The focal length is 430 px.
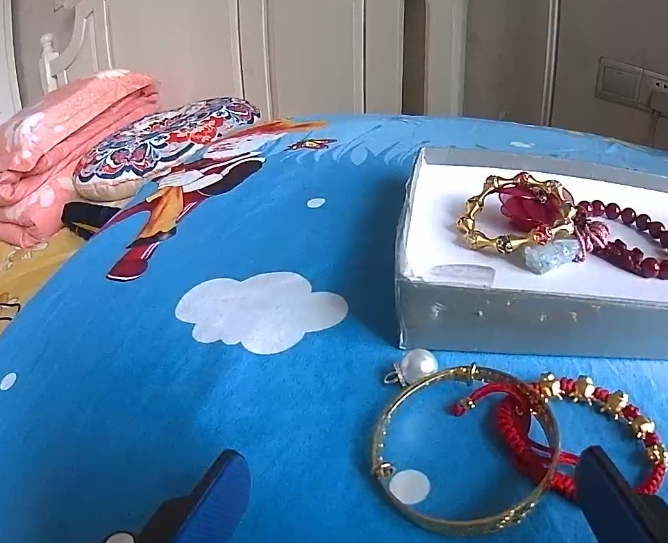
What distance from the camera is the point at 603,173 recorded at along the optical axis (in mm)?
263

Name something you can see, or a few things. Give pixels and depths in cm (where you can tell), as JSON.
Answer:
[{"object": "gold bamboo-style bangle", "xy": [478, 215]}, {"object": "dark red bead bracelet", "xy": [658, 250]}, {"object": "patterned pillow", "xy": [165, 146], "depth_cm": 63.8}, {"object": "white headboard", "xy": [248, 21], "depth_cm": 88.9}, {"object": "thin gold bangle", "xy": [464, 524]}, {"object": "grey tray", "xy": [623, 326], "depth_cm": 13.7}]

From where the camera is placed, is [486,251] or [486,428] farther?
[486,251]

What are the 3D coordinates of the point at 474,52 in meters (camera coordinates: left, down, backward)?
(-0.259, -0.457, -0.760)

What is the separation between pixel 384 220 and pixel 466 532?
7.83 inches

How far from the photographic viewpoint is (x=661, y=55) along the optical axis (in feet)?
1.874

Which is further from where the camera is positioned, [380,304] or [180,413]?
[380,304]

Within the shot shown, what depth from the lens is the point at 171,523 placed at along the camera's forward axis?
7.5 cm

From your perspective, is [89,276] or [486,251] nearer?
[486,251]

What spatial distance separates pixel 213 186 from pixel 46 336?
0.626ft

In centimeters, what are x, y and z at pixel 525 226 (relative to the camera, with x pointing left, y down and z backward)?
(-10.9, -2.9, -22.9)

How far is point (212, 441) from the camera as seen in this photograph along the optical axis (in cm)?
14.2

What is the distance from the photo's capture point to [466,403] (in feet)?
0.453

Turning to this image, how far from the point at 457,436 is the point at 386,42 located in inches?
33.26

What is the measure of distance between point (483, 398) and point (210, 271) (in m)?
0.166

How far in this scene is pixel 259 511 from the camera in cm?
11.7

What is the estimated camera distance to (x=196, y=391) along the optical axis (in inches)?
6.41

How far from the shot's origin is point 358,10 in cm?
77.5
